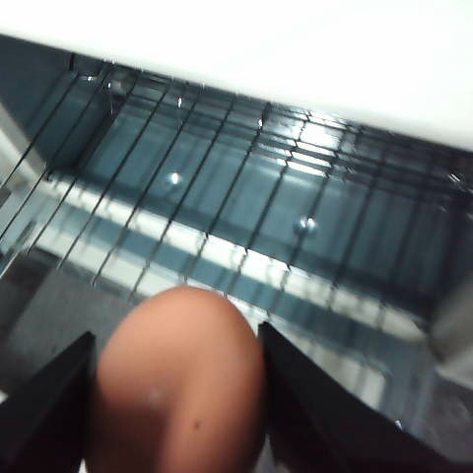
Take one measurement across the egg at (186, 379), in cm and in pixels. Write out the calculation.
Physical span ~ 3.7 cm
Endpoints: (95, 379), (264, 379)
Span in pixels = 264 - 95 = 169 px
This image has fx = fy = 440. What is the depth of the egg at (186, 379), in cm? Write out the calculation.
Distance = focal length * physical span / span in pixels = 440 * 3.7 / 169 = 9.6 cm
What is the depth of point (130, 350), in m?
0.098
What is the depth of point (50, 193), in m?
0.319
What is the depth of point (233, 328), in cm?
10.2
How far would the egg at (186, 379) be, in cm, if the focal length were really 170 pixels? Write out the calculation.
Distance = focal length * physical span / span in pixels = 170 * 3.7 / 169 = 3.7 cm
